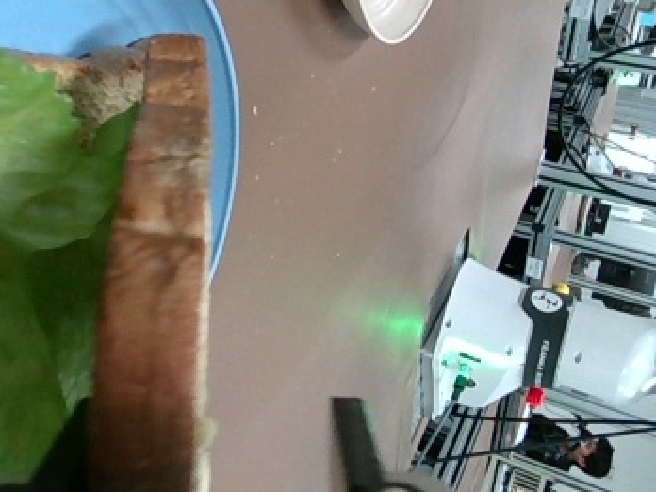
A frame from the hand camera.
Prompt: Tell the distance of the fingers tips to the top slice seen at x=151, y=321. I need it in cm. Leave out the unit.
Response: 5.1

